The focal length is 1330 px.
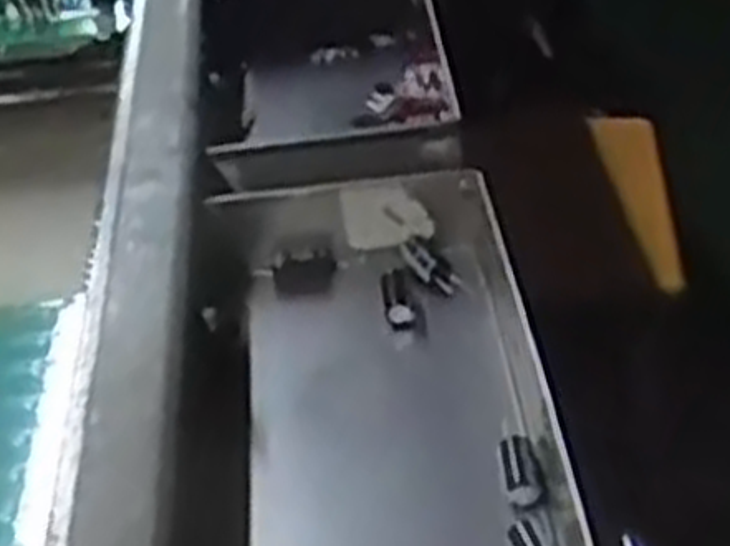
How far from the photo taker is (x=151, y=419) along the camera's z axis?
543mm

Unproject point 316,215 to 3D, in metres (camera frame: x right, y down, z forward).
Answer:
(-0.026, -0.031, 0.719)

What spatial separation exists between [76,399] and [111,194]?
0.172m

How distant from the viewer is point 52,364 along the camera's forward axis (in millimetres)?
593

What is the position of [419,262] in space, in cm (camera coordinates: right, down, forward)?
(2.9, -0.6, 71.4)

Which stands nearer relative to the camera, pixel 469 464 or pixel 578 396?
pixel 469 464

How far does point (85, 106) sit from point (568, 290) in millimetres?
915

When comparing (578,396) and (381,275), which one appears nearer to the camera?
(381,275)

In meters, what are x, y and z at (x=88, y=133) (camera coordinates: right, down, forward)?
(-0.198, -0.100, 0.947)

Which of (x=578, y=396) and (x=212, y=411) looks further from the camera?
(x=578, y=396)

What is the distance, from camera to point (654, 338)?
5.577 feet

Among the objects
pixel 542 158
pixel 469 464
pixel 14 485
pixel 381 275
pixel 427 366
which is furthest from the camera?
pixel 542 158

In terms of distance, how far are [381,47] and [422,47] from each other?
0.030 metres

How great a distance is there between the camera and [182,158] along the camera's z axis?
724 millimetres

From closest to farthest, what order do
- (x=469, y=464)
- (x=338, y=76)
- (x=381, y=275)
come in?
(x=469, y=464)
(x=381, y=275)
(x=338, y=76)

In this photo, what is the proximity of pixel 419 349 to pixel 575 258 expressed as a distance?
1091 mm

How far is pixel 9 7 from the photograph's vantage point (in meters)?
0.913

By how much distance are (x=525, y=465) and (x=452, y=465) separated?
0.034 meters

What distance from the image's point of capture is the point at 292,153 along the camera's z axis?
757 millimetres

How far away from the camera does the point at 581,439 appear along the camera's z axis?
1722 mm

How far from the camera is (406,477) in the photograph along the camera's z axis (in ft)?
1.952

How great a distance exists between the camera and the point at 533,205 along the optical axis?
172.4 centimetres

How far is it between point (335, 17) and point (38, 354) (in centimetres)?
40.7
